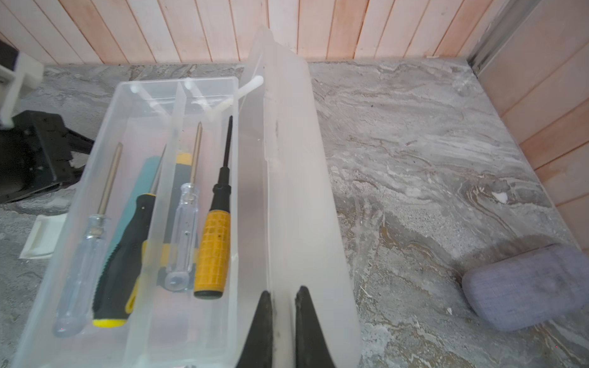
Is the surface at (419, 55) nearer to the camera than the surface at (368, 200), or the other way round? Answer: The closer one is the surface at (368, 200).
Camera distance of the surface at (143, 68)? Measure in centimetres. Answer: Its depth is about 46.1cm.
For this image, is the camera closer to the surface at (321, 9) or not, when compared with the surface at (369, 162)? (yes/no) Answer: no
